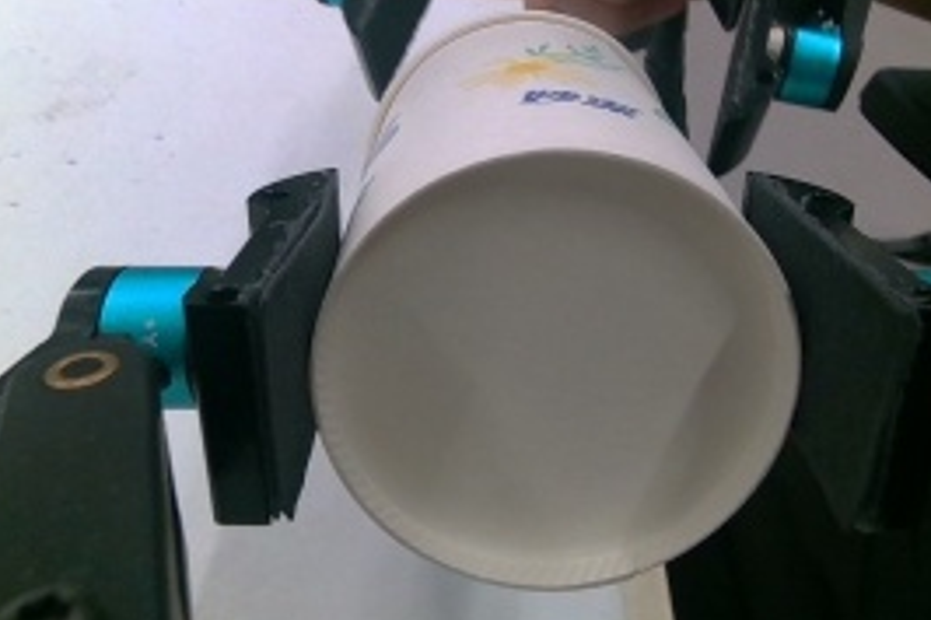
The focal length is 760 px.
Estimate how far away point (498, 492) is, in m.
0.086
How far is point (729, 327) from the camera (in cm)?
8.2
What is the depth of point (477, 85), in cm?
10.2
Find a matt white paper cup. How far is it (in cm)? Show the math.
Pixel: (558, 338)
Endpoints: (331, 457), (718, 187)
Span in pixels = √((718 − 331)² + (457 − 187)²) = 472 px
Physical span ≈ 5.2 cm
Distance = focal length × physical span ÷ span in pixels = 760 × 5.2 ÷ 472 = 8.4 cm
